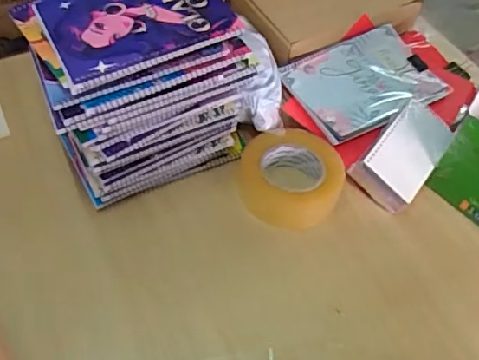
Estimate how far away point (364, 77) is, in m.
0.789
